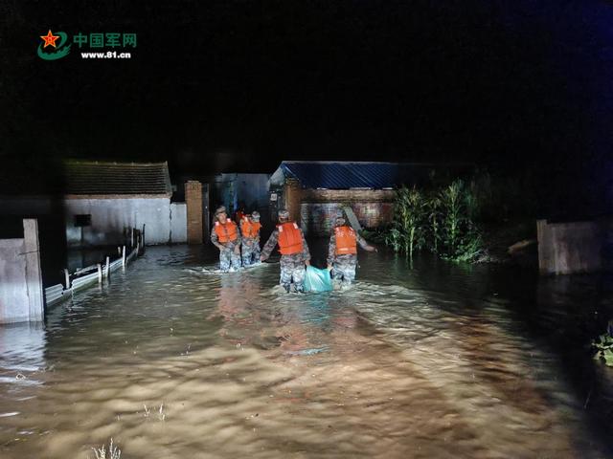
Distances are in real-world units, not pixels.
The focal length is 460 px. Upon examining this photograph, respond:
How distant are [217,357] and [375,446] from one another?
125 inches

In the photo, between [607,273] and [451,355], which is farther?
[607,273]

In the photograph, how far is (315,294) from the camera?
11133mm

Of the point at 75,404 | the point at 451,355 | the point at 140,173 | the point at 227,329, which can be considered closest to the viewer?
the point at 75,404

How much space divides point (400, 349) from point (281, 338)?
200cm

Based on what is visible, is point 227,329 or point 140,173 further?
point 140,173

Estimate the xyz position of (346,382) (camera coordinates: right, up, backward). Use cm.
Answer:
(52, -199, -602)

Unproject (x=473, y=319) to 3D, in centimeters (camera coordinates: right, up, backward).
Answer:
(320, -173, -890)

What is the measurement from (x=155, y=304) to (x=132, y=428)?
5.88 meters

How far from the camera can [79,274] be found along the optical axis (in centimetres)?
1245

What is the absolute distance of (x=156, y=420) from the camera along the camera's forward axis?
509 centimetres

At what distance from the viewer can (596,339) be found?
7133 millimetres

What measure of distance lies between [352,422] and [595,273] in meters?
10.9

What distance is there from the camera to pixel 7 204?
21.7 m

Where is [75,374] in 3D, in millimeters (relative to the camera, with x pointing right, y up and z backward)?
(-3202, -2009, -6426)

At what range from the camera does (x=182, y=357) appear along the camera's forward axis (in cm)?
704

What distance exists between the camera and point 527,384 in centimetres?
589

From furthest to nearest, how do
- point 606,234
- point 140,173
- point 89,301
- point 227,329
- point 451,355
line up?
point 140,173, point 606,234, point 89,301, point 227,329, point 451,355

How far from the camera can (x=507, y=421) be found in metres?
4.98

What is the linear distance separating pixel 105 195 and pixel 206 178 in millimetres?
17234

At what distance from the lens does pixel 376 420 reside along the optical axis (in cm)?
505

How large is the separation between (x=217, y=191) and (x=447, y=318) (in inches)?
1228

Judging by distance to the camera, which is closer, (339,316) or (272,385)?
(272,385)
